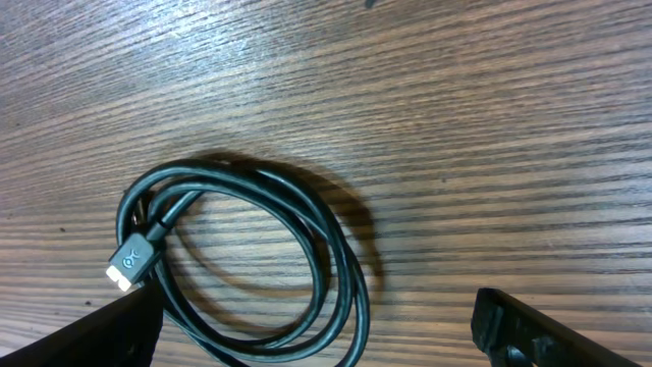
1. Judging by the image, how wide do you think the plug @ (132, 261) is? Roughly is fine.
15 millimetres
